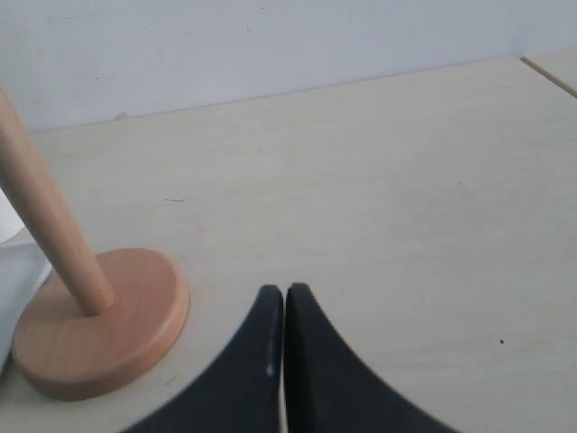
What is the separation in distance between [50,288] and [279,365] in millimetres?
336

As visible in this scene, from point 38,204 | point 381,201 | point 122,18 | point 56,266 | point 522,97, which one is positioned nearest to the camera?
point 38,204

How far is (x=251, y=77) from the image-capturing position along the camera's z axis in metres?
0.659

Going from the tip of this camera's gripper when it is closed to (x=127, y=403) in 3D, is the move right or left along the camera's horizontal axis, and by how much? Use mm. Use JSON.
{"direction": "left", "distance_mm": 102}

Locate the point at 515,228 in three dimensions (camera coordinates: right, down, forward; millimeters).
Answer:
(186, 25, 366)

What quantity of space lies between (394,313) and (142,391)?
177mm

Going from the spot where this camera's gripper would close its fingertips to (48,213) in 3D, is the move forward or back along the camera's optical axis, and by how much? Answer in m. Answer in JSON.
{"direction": "forward", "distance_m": 0.137}

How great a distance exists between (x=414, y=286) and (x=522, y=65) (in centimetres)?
45.4

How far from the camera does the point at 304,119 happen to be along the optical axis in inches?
23.29

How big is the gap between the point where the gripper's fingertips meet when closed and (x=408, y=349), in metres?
0.198

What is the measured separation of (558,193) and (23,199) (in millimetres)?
410

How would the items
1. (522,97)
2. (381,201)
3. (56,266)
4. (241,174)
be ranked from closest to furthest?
(56,266), (381,201), (241,174), (522,97)

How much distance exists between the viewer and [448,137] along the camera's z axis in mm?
498

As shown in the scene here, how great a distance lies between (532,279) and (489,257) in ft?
0.107

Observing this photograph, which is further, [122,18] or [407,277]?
[122,18]

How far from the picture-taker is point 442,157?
46.8 cm

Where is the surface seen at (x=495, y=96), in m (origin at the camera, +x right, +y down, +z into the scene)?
(0.261, -0.127, 0.563)

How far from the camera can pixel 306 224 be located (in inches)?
16.16

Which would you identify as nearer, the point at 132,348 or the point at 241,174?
the point at 132,348

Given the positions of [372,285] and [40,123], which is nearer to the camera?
[372,285]

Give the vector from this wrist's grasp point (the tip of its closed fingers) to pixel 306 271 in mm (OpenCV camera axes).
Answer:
(17, 27, 240)

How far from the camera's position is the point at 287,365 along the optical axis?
98mm

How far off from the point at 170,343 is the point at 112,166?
31.7cm

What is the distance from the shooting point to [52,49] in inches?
24.37

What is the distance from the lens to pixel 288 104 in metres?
0.640

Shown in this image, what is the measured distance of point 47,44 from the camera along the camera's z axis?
24.22 inches

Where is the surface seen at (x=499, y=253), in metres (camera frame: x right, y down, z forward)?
(0.164, 0.043, 0.345)
